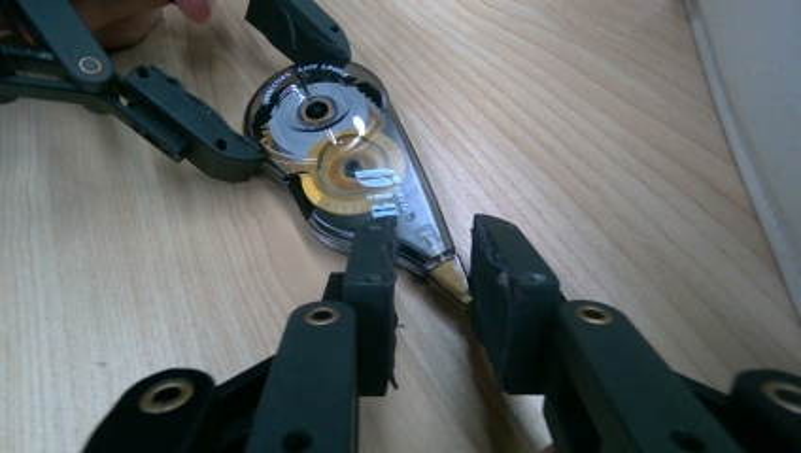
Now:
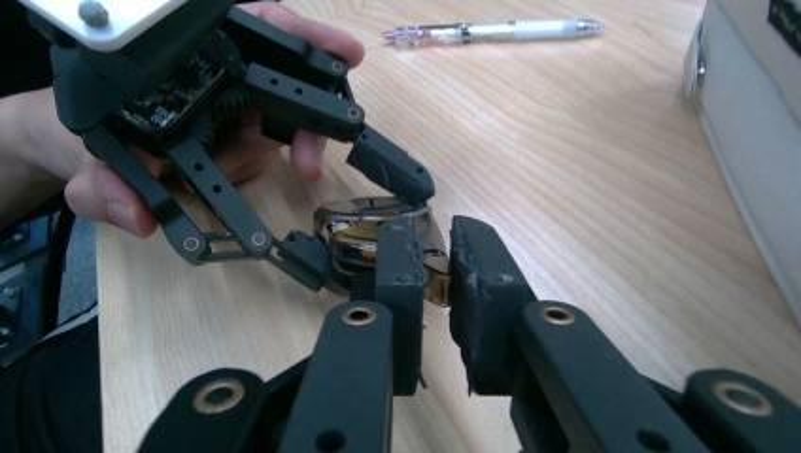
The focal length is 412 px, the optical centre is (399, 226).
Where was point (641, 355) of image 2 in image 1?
[583, 298]
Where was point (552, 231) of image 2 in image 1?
[496, 142]
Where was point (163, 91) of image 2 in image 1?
moved
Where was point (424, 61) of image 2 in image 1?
out of view
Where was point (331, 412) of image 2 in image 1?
on the gripper
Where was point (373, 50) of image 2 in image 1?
out of view
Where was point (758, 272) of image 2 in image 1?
[738, 205]
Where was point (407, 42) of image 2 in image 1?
out of view
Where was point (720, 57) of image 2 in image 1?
out of view
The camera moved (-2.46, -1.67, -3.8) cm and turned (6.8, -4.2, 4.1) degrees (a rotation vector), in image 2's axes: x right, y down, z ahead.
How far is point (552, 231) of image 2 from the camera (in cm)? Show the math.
Match in image 1: (496, 142)
Lens distortion: small
With the camera's turn undone = (496, 142) rotated by (-6.8, 4.2, -4.1) degrees = (522, 183)
Disparity in y = 183 - 231 = -48 px
Pixels from centre = 183 - 226 = -43 px
Depth = (focal length · move down - pixels from centre · move ahead) / disparity = (412 · (-1.67) - (-43) · (-3.8)) / (-48) = (-688.04 - 163.4) / (-48) = -851.44 / (-48) = 17.7 cm
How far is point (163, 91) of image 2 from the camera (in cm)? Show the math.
Match in image 1: it moved, so can't triangulate
Depth ≈ 14.7 cm
